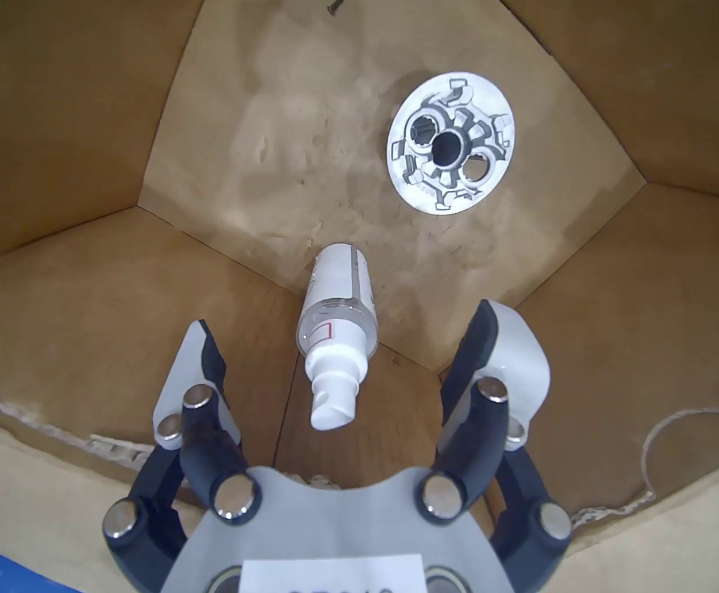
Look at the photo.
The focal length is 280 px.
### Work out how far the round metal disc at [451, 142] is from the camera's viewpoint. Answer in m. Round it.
0.16 m.

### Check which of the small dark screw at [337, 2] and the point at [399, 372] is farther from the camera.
The point at [399, 372].

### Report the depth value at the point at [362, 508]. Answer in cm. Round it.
6 cm.

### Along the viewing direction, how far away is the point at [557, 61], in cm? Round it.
15 cm.

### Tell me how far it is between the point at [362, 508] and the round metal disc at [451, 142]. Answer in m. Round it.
0.18 m.

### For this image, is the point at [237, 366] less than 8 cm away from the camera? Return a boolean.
False

